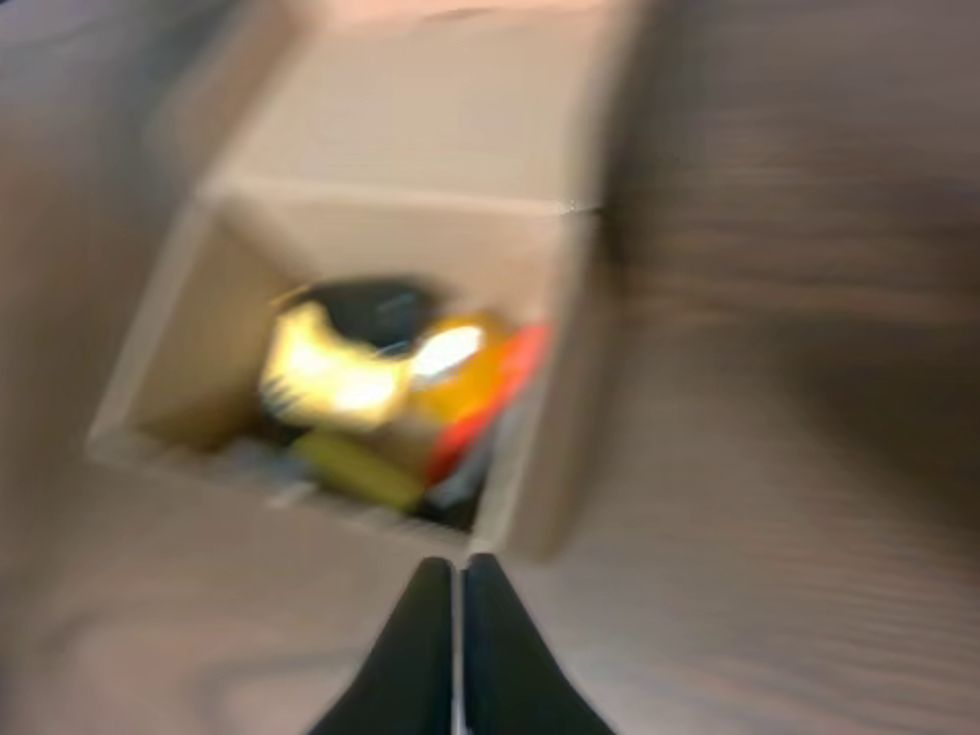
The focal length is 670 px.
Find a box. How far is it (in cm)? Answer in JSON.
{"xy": [405, 150], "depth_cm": 30.4}
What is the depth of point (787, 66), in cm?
35.9
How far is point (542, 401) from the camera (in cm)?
24.0
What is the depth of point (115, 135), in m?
0.526
